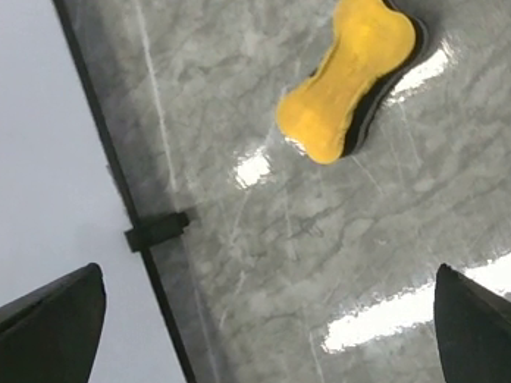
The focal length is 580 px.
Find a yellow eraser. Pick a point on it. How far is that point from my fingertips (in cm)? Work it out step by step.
Where the fingertips would meet: at (265, 283), depth ≈ 14.9 cm
Yellow eraser: at (378, 44), depth ≈ 23.0 cm
Forward = object depth - fingertip depth = 23.0 - 14.9 = 8.1 cm
Right of the fingertips ≈ 4.2 cm
Down from the fingertips ≈ -8.5 cm
Distance = √(forward² + right² + down²) = √(8.1² + 4.2² + (-8.5)²) = 12.5 cm
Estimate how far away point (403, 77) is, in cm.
24.8
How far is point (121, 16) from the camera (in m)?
0.32
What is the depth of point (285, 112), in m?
0.26
